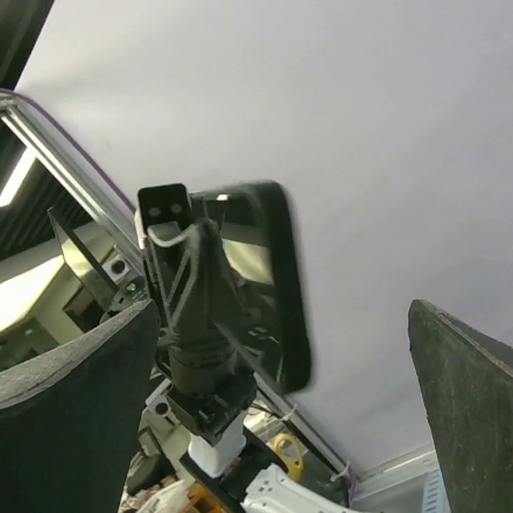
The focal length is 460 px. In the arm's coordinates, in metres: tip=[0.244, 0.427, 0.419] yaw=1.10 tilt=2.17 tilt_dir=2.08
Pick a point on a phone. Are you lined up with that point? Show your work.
Phone: pixel (275, 280)
Going straight down, the gripper lands at: (284, 308)
Error right in the image ~ 0.004 m
Error up in the image ~ -0.003 m
Image right, in the arm's axes = (cos(yaw), sin(yaw)) = (cos(1.10), sin(1.10)) = (0.454, 0.891)
Image up, in the arm's axes = (-sin(yaw), cos(yaw)) = (-0.891, 0.454)
Move = error right * image right + error up * image up = 0.004 * (0.454, 0.891) + (-0.003) * (-0.891, 0.454) = (0.004, 0.002) m
New position = tip + move = (0.244, 0.427) + (0.004, 0.002) = (0.248, 0.429) m
Length of the move = sqrt(0.004**2 + 0.002**2) = 0.004 m
Lined up (within 0.02 m)? 0.004 < 0.02, so yes
